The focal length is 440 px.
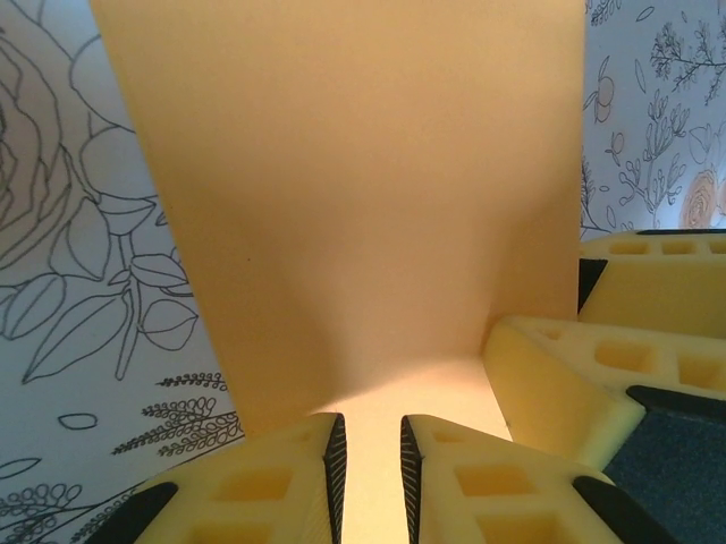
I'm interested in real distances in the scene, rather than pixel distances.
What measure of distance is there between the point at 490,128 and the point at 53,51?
0.293 ft

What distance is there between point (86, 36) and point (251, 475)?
0.07 meters

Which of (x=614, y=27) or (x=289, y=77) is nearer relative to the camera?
(x=289, y=77)

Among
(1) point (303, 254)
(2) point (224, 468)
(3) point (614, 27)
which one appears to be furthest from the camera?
(3) point (614, 27)

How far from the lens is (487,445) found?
2.87 inches

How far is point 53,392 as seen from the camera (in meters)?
0.07

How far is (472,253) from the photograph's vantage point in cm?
11.5

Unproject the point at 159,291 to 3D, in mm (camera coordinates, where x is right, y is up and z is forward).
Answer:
(-35, -3, 75)

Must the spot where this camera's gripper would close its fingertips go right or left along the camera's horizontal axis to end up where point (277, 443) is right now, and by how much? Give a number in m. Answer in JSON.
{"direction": "left", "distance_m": 0.017}

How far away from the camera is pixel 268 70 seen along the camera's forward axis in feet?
0.25

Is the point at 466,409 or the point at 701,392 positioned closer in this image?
the point at 701,392

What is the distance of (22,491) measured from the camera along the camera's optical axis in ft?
0.23

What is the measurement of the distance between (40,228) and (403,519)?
114mm

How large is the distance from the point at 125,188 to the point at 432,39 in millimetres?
68

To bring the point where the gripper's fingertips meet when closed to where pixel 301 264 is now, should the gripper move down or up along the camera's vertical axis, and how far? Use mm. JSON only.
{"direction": "up", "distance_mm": 36}

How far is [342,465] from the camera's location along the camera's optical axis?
83mm

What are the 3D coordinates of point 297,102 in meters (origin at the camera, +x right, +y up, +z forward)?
(-0.013, 0.031, 0.080)

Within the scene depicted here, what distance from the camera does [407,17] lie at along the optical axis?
0.09m

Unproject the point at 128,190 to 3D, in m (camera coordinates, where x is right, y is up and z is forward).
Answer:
(-0.037, 0.013, 0.069)

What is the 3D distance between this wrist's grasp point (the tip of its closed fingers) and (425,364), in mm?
28

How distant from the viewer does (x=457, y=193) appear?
108mm

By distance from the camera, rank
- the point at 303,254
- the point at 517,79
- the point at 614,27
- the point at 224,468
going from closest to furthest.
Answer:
the point at 224,468 < the point at 303,254 < the point at 517,79 < the point at 614,27

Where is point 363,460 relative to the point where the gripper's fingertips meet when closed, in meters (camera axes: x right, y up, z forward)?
(-0.003, -0.013, 0.018)

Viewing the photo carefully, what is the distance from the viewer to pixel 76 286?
68mm

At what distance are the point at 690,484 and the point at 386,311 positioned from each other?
2.48 inches

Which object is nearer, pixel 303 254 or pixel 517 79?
pixel 303 254
